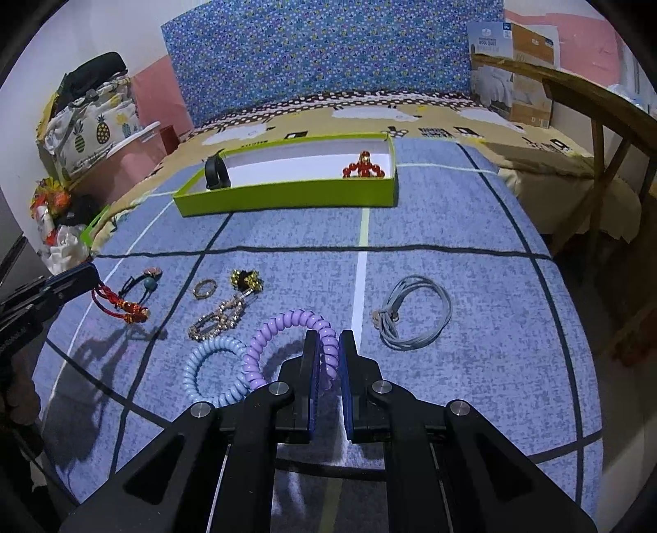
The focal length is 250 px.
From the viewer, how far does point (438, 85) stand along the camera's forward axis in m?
1.006

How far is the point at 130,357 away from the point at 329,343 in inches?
6.84

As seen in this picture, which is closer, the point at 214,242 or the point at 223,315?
the point at 223,315

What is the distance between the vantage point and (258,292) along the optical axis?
0.625 ft

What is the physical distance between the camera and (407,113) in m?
0.797

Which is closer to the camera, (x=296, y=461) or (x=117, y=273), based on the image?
(x=296, y=461)

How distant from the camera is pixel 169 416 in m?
0.125

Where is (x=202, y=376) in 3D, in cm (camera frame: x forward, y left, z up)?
(14.6, 8.4, -6.8)

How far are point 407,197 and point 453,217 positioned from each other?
0.187ft

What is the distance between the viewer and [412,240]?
206 mm

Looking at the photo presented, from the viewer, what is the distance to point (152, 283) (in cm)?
20.9

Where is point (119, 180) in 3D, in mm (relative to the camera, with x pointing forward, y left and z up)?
(787, 926, 427)

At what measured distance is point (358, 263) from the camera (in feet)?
0.646

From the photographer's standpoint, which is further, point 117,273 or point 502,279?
point 117,273

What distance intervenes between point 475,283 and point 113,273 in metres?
0.397

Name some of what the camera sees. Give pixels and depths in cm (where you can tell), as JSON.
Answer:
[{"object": "pale blue coil", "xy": [213, 368], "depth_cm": 15.0}, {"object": "purple coil", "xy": [287, 328]}]

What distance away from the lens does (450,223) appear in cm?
21.5

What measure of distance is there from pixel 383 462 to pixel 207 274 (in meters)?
0.201
